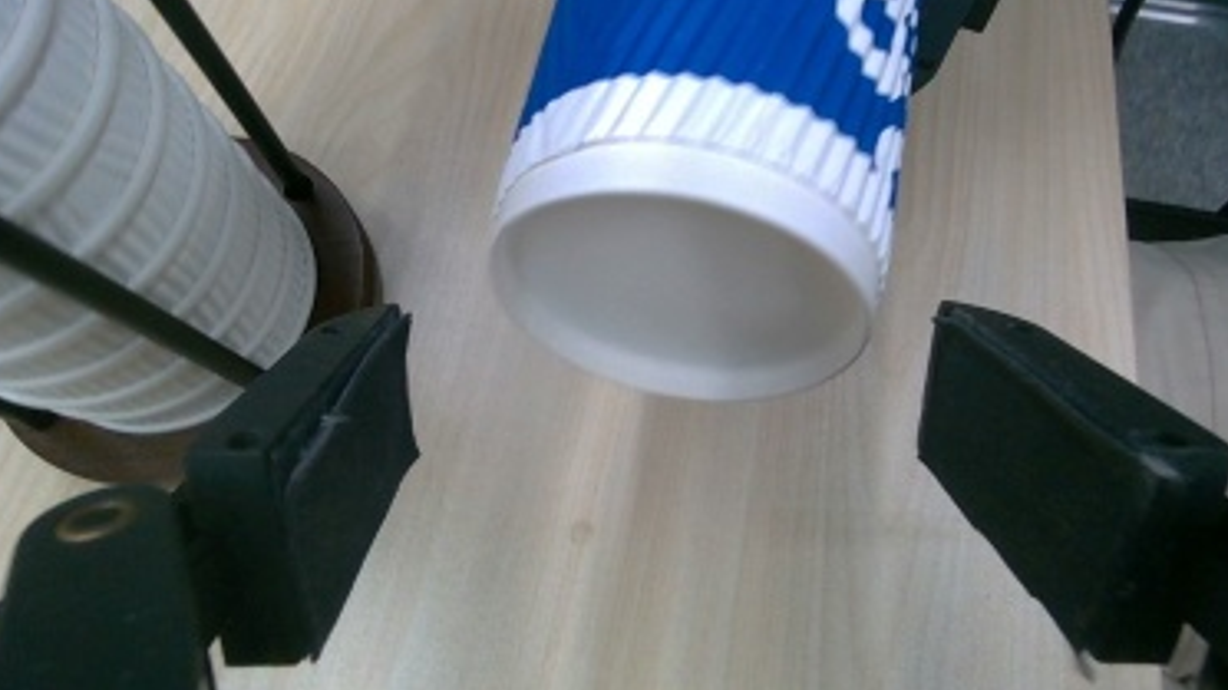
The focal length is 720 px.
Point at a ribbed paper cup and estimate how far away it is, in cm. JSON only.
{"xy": [701, 176], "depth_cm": 8.4}
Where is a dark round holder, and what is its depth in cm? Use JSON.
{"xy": [94, 453], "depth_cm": 18.9}
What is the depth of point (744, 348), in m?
0.111
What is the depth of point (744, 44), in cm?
9.0
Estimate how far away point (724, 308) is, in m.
0.104
